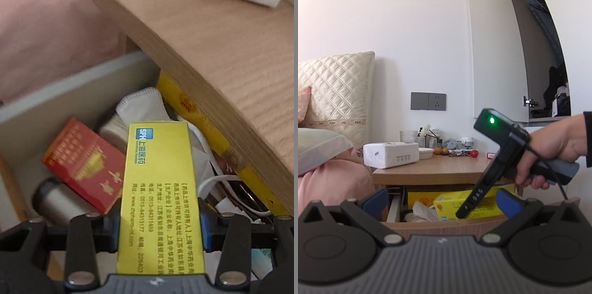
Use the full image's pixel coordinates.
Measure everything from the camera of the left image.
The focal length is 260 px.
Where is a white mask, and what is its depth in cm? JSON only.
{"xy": [143, 107], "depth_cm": 22.6}
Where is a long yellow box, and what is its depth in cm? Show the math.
Location: (159, 184)
Edges: (122, 198), (197, 197)
Size in the image = sqrt((197 - 122)**2 + (198 - 197)**2) = 75 px
True size ~ 3.5 cm
Distance from the camera = focal length * true size / size in the image = 260 * 3.5 / 75 = 12.1 cm
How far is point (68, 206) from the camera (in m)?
0.19
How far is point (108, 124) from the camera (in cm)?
23.6
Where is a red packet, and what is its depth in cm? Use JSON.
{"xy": [87, 166], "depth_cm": 21.6}
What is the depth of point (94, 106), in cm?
24.9
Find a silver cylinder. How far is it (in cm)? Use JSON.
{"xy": [53, 201], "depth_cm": 18.8}
